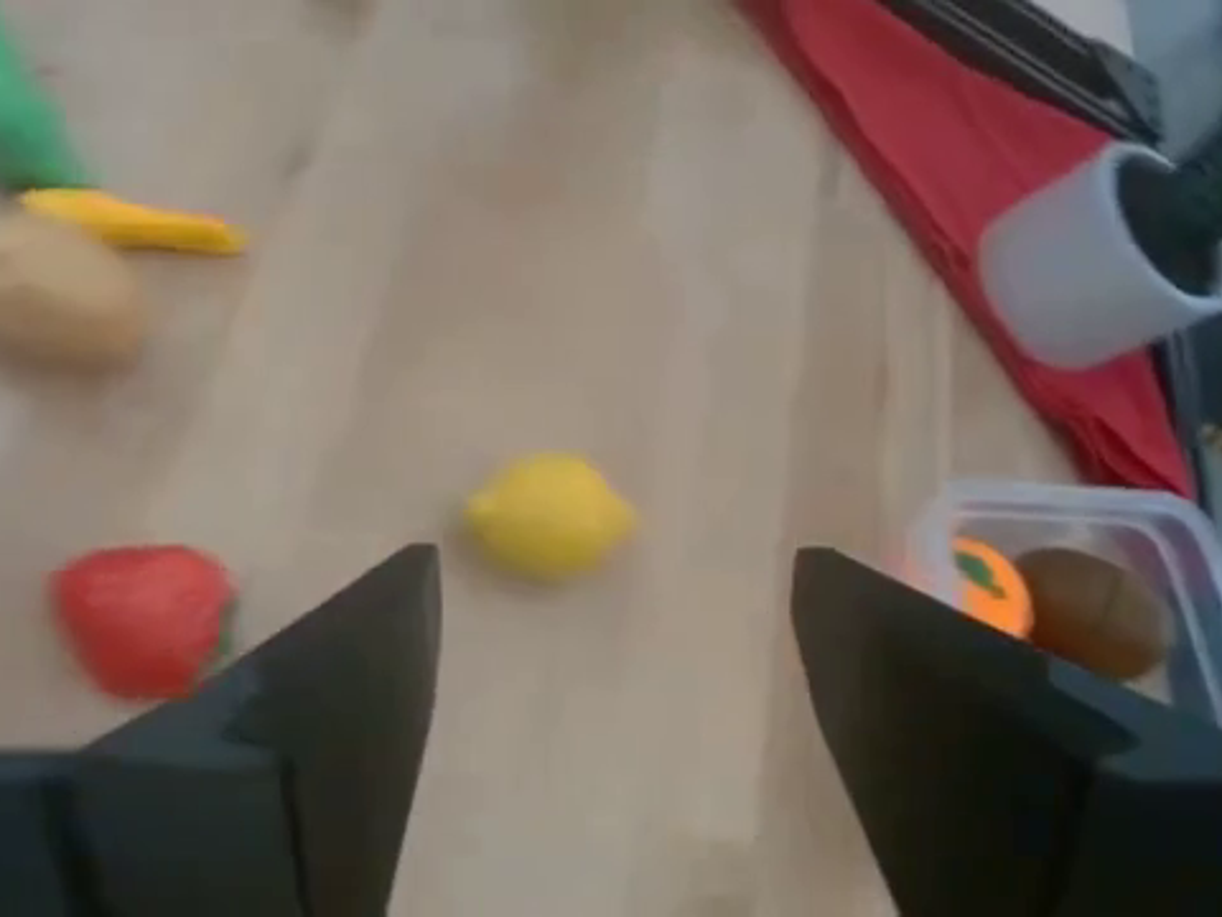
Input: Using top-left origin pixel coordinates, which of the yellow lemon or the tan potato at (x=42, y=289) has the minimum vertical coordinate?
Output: The tan potato
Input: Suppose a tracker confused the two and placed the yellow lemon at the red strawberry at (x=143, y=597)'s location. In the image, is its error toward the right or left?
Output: Left
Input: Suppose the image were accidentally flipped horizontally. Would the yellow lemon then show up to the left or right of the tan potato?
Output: Left
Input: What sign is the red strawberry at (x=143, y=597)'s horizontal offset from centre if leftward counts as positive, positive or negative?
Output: Positive
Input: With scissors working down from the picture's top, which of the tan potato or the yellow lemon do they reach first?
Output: The tan potato
